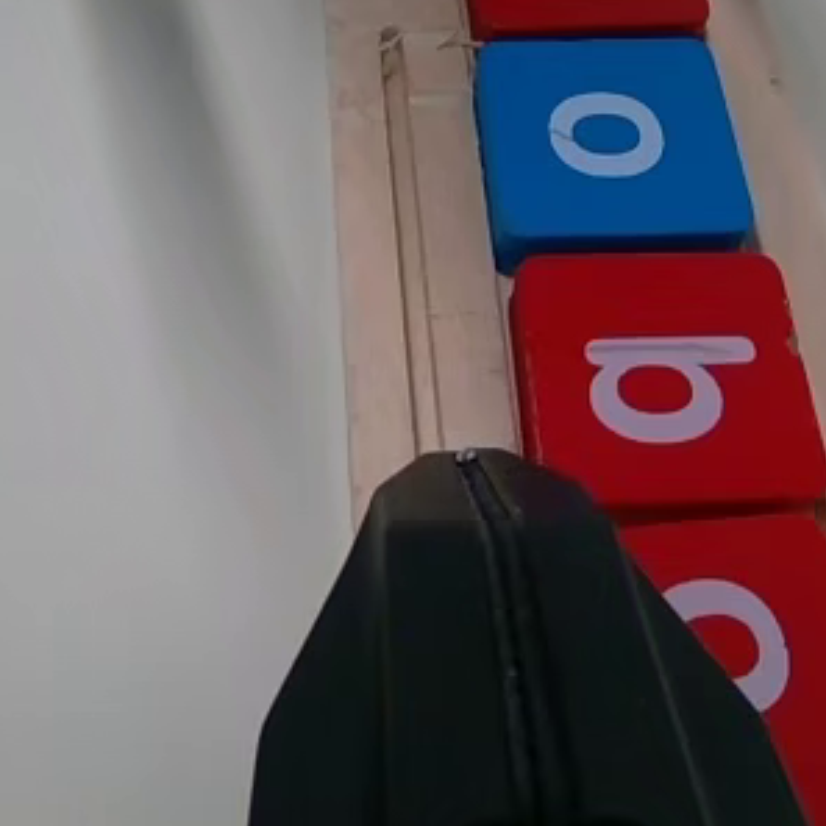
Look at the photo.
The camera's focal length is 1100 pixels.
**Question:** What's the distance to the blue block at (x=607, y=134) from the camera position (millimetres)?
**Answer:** 136 mm

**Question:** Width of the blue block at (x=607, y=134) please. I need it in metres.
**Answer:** 0.032 m

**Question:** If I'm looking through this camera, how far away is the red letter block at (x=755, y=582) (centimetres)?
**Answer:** 11.1 cm

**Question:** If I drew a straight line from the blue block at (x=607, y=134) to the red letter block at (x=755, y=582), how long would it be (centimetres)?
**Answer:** 5.7 cm

